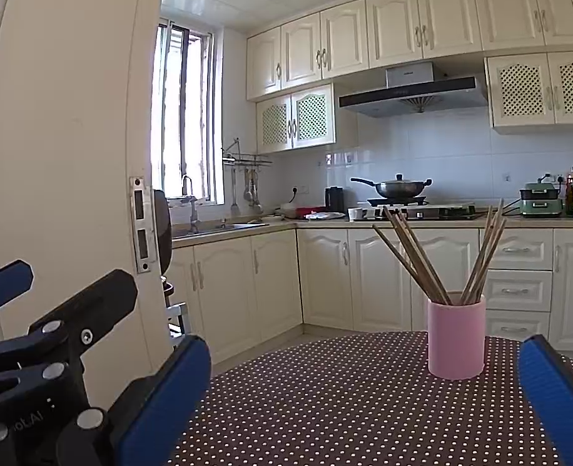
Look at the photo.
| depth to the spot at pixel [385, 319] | 221 cm |
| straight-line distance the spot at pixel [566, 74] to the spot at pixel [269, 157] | 226 cm |
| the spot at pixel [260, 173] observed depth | 306 cm |
